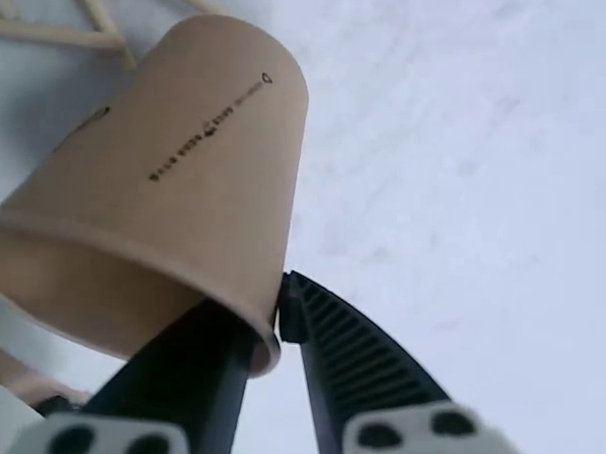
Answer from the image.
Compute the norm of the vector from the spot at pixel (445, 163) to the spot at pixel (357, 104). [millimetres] Best guess: 51 mm.
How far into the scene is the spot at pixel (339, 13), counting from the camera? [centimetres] Estimated at 18.6 cm.
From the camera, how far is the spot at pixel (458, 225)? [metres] 0.224 m from the camera.
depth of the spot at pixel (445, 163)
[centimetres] Estimated at 21.3 cm.
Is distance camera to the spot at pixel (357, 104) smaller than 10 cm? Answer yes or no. no
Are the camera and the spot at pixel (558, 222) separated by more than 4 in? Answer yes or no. yes
